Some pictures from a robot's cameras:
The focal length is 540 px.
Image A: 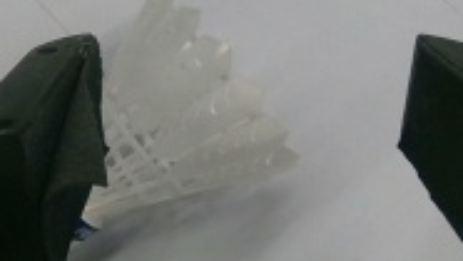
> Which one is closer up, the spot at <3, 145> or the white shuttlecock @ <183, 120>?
the spot at <3, 145>
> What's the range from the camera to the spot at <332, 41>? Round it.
0.20 metres
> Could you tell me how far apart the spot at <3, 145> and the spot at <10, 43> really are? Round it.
0.12 metres
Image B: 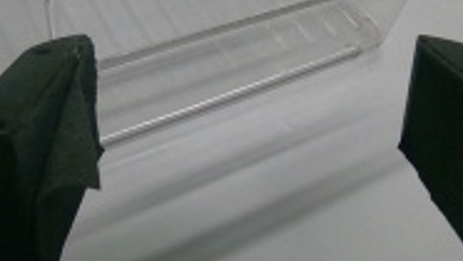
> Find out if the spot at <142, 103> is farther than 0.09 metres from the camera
yes
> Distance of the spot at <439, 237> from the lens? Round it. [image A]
0.18 metres
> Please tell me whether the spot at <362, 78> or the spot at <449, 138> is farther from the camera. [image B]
the spot at <362, 78>
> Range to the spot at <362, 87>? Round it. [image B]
0.19 metres
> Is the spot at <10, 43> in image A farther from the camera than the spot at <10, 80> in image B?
yes
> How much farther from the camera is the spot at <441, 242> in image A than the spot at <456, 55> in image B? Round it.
0.09 metres
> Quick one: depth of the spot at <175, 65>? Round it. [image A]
0.13 metres
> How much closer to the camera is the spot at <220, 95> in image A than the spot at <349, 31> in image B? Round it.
0.07 metres
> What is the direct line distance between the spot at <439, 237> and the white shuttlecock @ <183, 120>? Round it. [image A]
0.10 metres
